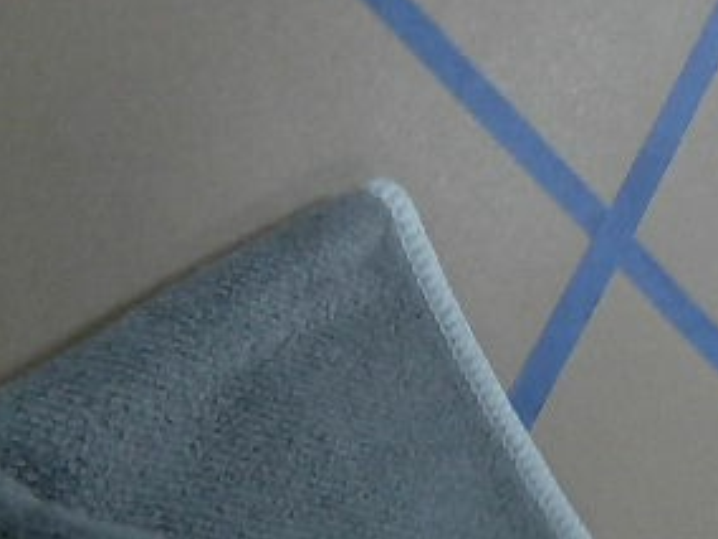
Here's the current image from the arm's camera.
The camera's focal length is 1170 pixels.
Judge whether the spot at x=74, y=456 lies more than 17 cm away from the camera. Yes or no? Yes.
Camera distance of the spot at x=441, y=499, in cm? 25.3
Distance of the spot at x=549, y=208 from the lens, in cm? 28.1
